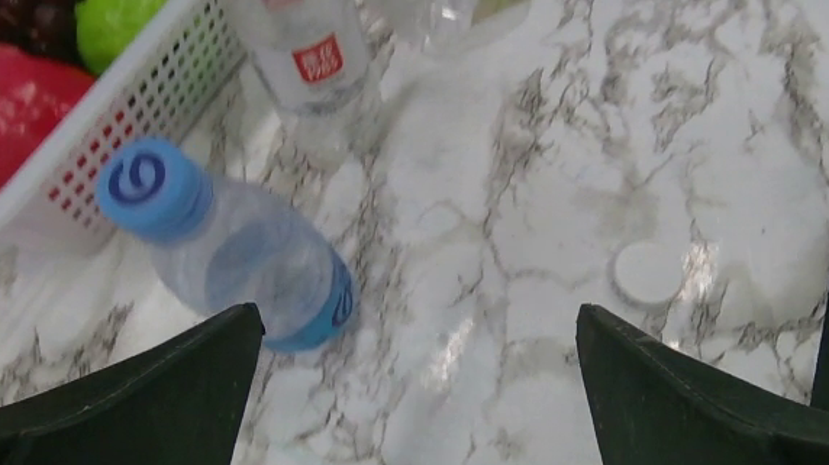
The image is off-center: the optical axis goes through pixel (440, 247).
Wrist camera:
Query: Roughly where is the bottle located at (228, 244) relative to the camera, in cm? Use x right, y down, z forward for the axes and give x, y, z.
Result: (-7.7, -0.1, 20.7)
